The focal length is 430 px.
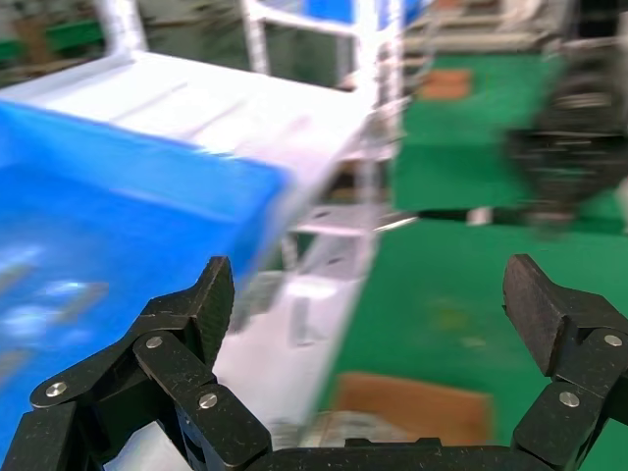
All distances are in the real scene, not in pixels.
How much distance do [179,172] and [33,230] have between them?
15.3cm

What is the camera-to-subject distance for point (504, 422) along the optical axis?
51.5 cm

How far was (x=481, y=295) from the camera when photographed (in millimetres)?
704

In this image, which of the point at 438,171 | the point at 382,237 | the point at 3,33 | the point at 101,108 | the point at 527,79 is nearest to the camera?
the point at 101,108

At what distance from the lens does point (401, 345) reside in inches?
25.01

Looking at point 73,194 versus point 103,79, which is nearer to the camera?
point 73,194

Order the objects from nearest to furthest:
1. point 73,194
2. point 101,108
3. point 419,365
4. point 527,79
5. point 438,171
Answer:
point 73,194 → point 419,365 → point 101,108 → point 438,171 → point 527,79

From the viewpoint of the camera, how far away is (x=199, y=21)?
4.862 metres

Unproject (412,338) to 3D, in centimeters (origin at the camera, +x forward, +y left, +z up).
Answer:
(64.7, -15.2, -15.8)

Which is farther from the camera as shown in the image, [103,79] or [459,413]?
[103,79]

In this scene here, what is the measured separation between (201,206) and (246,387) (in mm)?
399

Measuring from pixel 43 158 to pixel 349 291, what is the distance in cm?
59.6

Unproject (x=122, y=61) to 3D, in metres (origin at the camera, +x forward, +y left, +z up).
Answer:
(0.863, 0.377, 0.344)

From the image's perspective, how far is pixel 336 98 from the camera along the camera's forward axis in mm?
726

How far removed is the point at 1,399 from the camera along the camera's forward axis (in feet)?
0.988

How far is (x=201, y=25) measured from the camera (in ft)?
15.999

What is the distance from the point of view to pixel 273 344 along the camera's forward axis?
31.73 inches

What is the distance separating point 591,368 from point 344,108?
64.8 centimetres

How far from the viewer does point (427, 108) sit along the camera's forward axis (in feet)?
4.949

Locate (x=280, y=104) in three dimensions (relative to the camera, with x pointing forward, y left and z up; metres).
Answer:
(0.711, 0.055, 0.216)

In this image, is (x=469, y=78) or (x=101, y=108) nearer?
(x=101, y=108)

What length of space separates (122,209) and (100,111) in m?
0.311

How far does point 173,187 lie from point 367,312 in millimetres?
382
